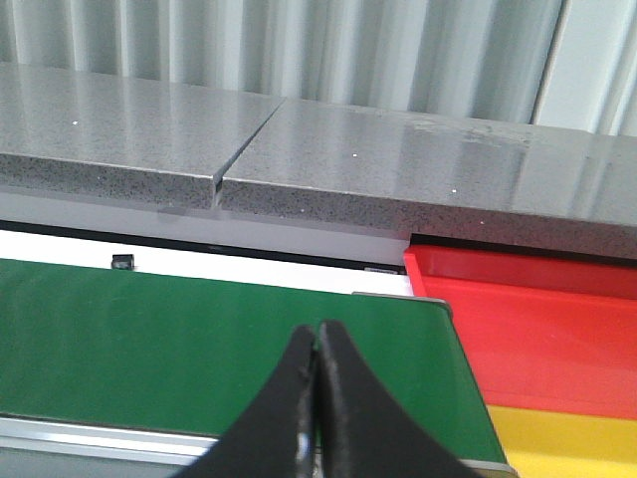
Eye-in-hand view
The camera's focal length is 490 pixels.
Input: Quick one: depth of the surface at column 349, row 173?
Output: 59.1 cm.
Input: What's the z-distance of the yellow tray at column 567, row 438 from the camera?
Output: 34.0 cm.
Input: Distance between the red tray at column 538, row 318 and the yellow tray at column 567, row 438 please
Output: 18.2 cm.
Input: How much distance separates the camera from the surface at column 578, row 231?
Output: 52.3 cm.
Input: How far from the camera would you say the red tray at column 538, row 318 is?
Output: 50.5 cm.
Input: distance from camera to the surface at column 57, row 44?
Output: 101.1 cm.
Input: Out of the surface at column 556, row 77 and the surface at column 377, row 408, which is closer in?
Output: The surface at column 377, row 408.
